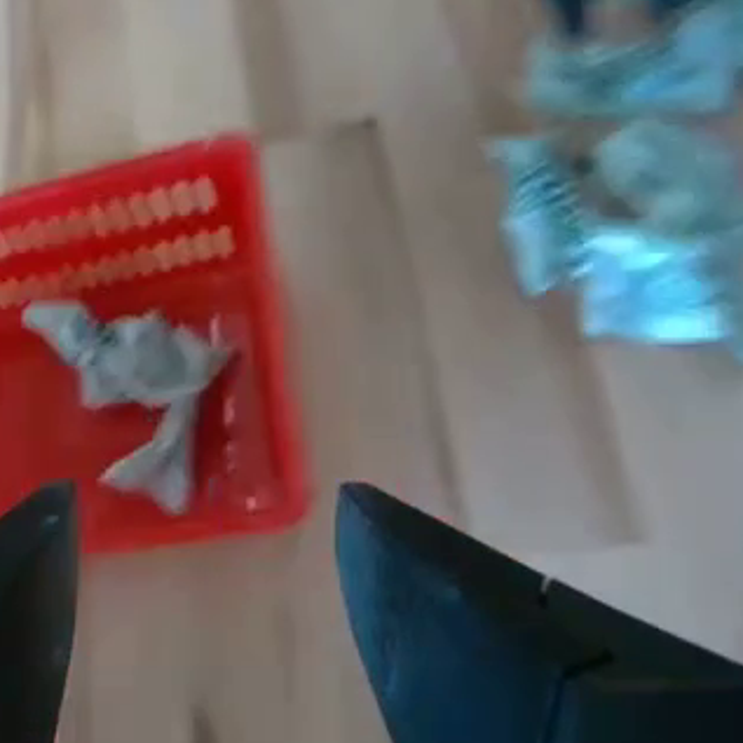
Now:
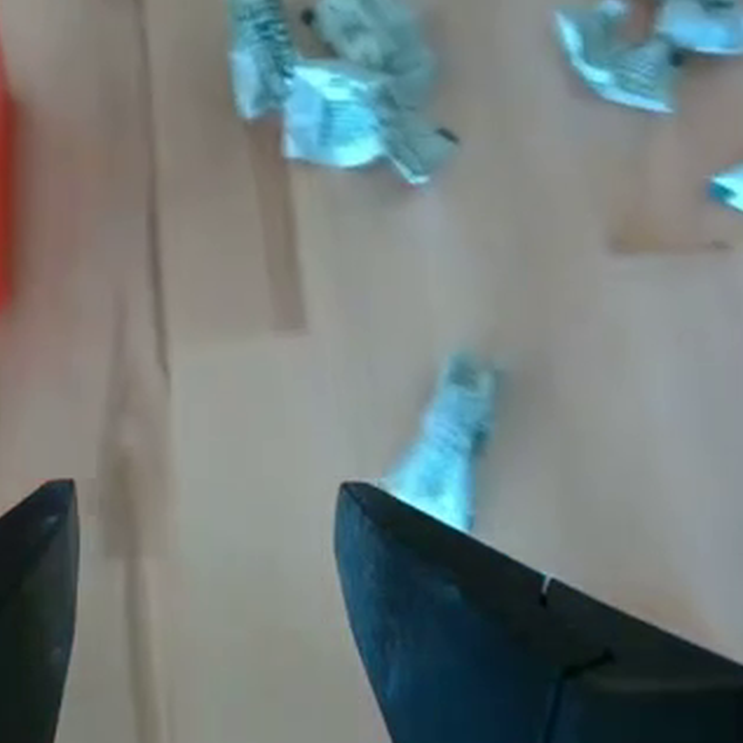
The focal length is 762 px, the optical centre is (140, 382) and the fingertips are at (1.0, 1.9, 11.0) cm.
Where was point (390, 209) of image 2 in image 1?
[730, 390]
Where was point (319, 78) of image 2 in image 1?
[622, 245]
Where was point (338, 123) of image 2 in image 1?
[650, 293]
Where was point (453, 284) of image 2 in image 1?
out of view
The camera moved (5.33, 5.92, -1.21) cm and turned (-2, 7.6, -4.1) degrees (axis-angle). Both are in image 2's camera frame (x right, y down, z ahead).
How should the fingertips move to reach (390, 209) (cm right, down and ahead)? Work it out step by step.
Same point in image 1: (730, 390)
Lens distortion: small
Corrected for the turn = (730, 390) rotated by (2, -7.6, 4.1) degrees = (581, 399)
Disparity in x = 581 - 390 = 191 px
Pixels from centre = 581 - 140 = 441 px
Depth = (focal length * move right - pixels from centre * move ahead) / disparity = (762 * 5.33 - 441 * (-1.21)) / 191 = (4061.46 - (-533.61)) / 191 = 4595.07 / 191 = 24.1 cm
Right of the camera = (x - centre x) * depth / focal length = (390 - 140) * 24.1 / 762 = 7.9 cm
Down from the camera = (y - centre y) * depth / focal length = (209 - 382) * 24.1 / 762 = -5.5 cm
From the fingertips = (right, down, depth) - fingertips = (7.9, -5.5, 24.1) - (1.0, 1.9, 11.0) = (6.9, -7.4, 13.1) cm
If I closed now, would that point be between the fingertips? no
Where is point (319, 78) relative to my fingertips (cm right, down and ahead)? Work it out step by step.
Same point in image 1: (622, 245)
Lens distortion: small
Corrected for the turn = (622, 245) rotated by (2, -7.6, 4.1) degrees = (502, 257)
Disparity in x = 502 - 319 = 183 px
Pixels from centre = 502 - 140 = 362 px
Depth = (focal length * move right - pixels from centre * move ahead) / disparity = (762 * 5.33 - 362 * (-1.21)) / 183 = (4061.46 - (-438.02)) / 183 = 4499.48 / 183 = 24.6 cm
Right of the camera = (x - centre x) * depth / focal length = (319 - 140) * 24.6 / 762 = 5.8 cm
Down from the camera = (y - centre y) * depth / focal length = (78 - 382) * 24.6 / 762 = -9.8 cm
From the fingertips = (right, down, depth) - fingertips = (5.8, -9.8, 24.6) - (1.0, 1.9, 11.0) = (4.8, -11.7, 13.6) cm
If I closed now, would that point be between the fingertips? no
